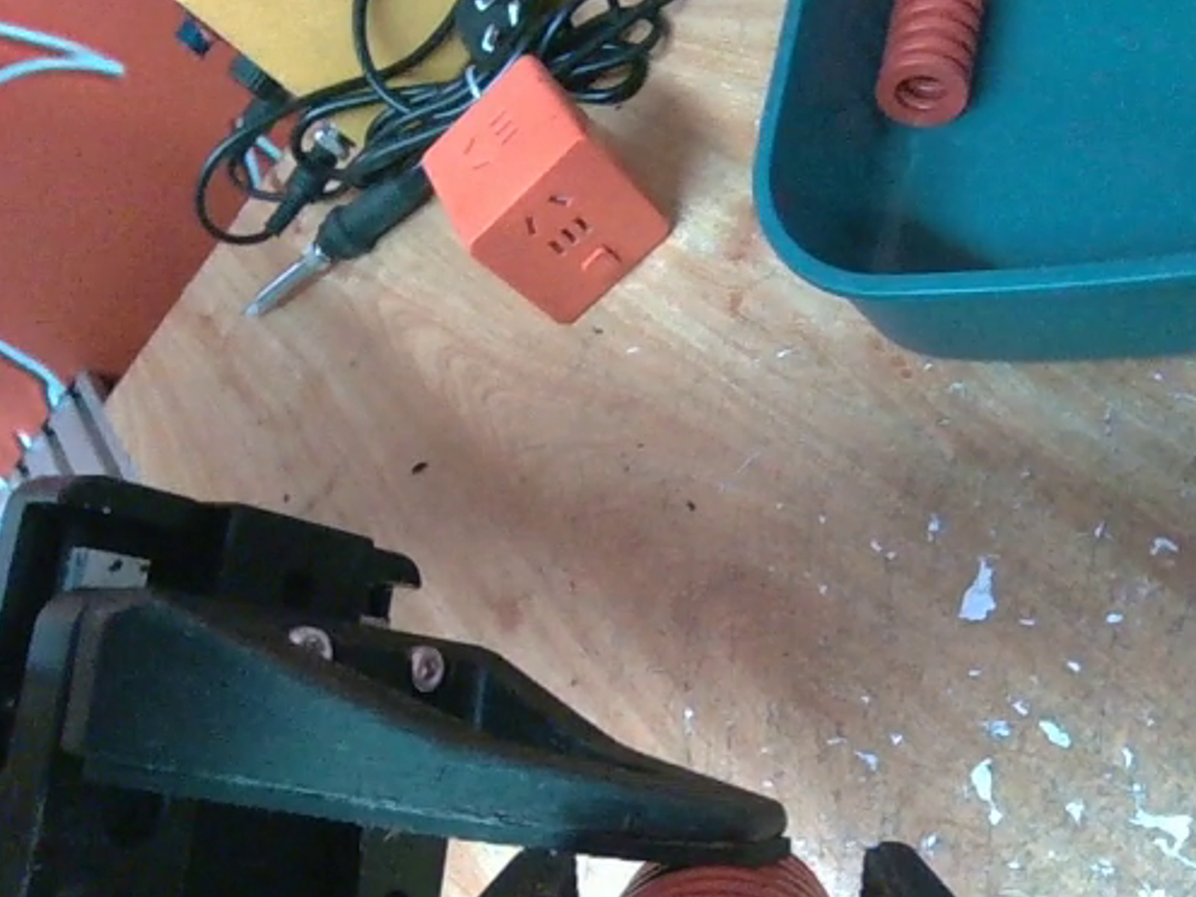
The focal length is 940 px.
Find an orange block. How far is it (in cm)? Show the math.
Pixel: (541, 203)
Opposite edges: (467, 111), (611, 283)
Size in the image = √((611 - 467)² + (283 - 111)²) = 224 px
True size ≈ 8.0 cm
Distance from the camera = focal length · true size / size in the image = 940 · 8.0 / 224 = 33.6 cm
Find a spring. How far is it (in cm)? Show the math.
Pixel: (931, 34)
Opposite edges: (885, 48), (973, 63)
Size in the image = √((973 - 885)² + (63 - 48)²) = 89 px
True size ≈ 2.8 cm
Distance from the camera = focal length · true size / size in the image = 940 · 2.8 / 89 = 29.6 cm
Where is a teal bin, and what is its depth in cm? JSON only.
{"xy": [1173, 172], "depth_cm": 26.8}
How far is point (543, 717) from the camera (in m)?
0.136
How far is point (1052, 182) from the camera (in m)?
0.286
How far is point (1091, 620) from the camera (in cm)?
24.9
